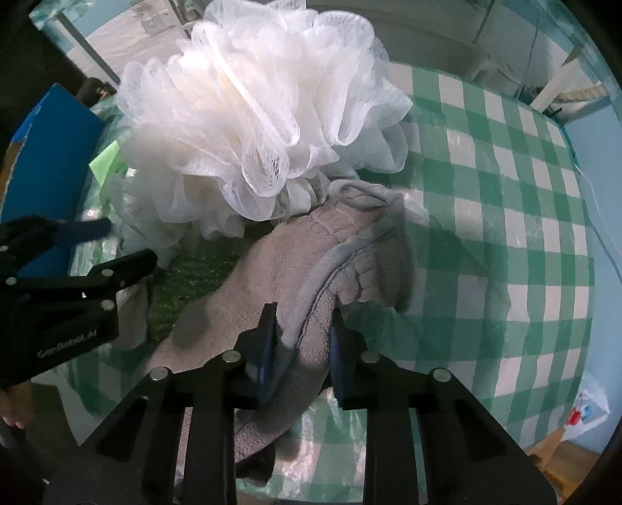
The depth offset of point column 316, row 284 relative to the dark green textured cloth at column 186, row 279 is -50 millimeters.
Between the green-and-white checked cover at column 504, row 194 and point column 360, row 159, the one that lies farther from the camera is the green-and-white checked cover at column 504, row 194.
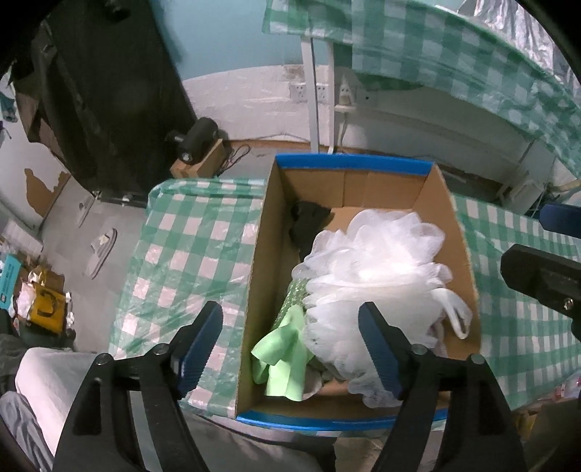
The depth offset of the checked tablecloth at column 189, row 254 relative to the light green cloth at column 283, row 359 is 171 millimeters.
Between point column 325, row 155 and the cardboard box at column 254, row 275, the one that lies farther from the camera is point column 325, row 155.
